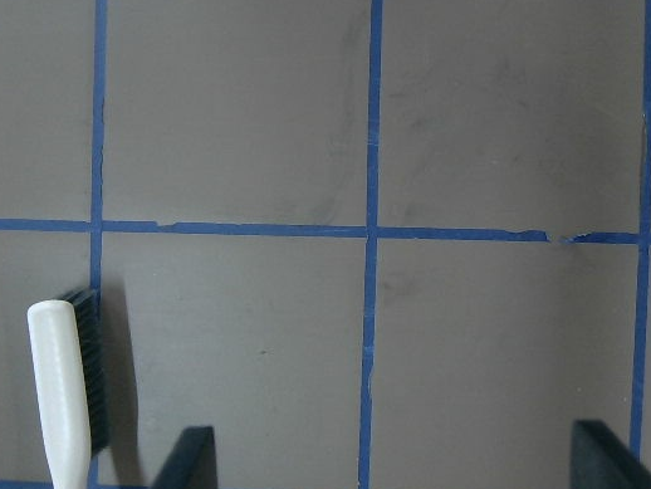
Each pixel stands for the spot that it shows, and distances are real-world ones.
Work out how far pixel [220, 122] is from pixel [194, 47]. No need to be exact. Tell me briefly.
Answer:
The estimated distance from pixel [194, 47] to pixel [220, 122] is 0.07 m.
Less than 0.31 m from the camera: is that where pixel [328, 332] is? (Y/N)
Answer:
N
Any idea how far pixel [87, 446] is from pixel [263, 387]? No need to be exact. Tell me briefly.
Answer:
The straight-line distance between pixel [87, 446] and pixel [263, 387] is 0.15 m.
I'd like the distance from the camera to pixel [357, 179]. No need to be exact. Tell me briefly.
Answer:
The depth of pixel [357, 179] is 0.51 m.
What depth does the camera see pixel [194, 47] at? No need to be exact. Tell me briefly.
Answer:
The scene depth at pixel [194, 47] is 0.51 m.
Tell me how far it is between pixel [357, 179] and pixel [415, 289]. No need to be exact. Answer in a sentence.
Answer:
The vector from pixel [357, 179] to pixel [415, 289] has a length of 0.11 m.
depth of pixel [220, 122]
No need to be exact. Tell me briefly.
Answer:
The scene depth at pixel [220, 122] is 0.51 m.
